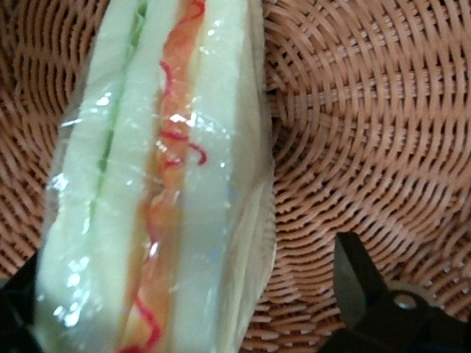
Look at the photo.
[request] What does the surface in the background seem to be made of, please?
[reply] It seems to be made of woven wicker or a similar material.
[request] lateral delta fingertips to the reddish-brown wicker basket near (410, 61)
[reply] Right by 7.8 centimeters
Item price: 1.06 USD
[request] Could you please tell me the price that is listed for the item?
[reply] 1.06 USD
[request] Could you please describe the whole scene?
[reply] A sandwich in clear plastic wrapping lies on a brown woven surface. Its pale bread has layers of filling between the slices, including something green, something orange and some thin red strips. Dark gripper parts are visible at the lower left and lower right edges of the photo.
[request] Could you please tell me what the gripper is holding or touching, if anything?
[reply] Nothing clearly; it's open around the item.
[request] Tell me whether the jaws would still fall short of the reddish-brown wicker basket near (410, 61) once pushed 3.3 centimeters along their axis. (yes/no)
[reply] No
